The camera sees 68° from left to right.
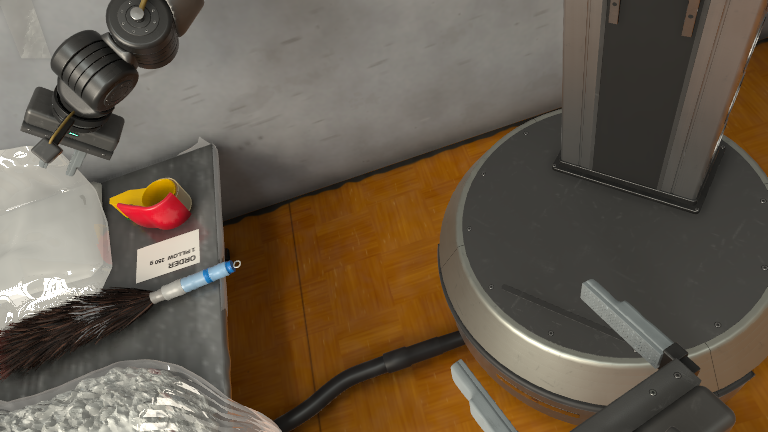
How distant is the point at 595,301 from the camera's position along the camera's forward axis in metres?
0.431

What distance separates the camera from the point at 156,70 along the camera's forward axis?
3.420 feet

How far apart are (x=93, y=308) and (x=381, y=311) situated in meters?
0.535

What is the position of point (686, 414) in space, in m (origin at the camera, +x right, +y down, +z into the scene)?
(0.182, 0.120, 0.344)

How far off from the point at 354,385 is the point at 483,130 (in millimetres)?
660

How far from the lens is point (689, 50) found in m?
0.655

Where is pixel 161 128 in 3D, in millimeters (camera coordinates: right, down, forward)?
(-448, -176, 1151)

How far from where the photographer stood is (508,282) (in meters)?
0.876

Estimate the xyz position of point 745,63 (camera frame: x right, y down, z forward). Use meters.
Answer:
(0.414, -0.175, 0.654)

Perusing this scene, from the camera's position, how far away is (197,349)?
37.02 inches

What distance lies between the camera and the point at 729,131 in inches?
47.75

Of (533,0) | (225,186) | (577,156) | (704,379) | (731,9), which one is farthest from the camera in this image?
(225,186)

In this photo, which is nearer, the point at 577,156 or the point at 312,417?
the point at 577,156

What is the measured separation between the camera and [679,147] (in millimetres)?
784

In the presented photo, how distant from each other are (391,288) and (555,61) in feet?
1.983

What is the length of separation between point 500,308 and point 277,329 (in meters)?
0.553

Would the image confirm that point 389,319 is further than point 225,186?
No

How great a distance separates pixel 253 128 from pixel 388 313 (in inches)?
18.87

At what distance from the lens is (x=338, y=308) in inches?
47.76

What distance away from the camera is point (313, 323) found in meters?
1.209

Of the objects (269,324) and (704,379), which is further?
(269,324)

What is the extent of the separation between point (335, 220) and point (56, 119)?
0.696m

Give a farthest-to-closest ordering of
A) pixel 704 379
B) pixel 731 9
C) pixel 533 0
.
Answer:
pixel 533 0 → pixel 704 379 → pixel 731 9
